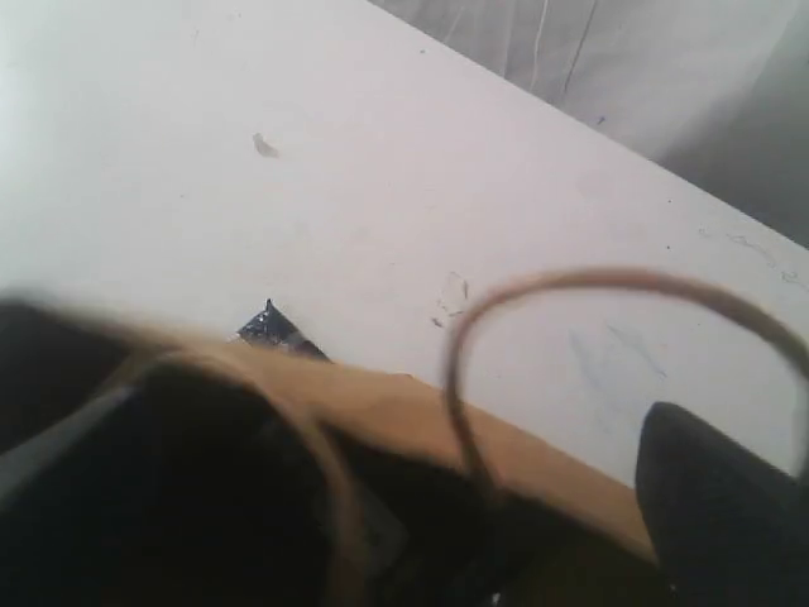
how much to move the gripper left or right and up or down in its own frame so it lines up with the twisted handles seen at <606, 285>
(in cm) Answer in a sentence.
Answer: You'd move 15.9cm to the right and 10.2cm down.
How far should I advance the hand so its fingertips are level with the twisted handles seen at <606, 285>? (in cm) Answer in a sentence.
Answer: I'd say 34.1cm.
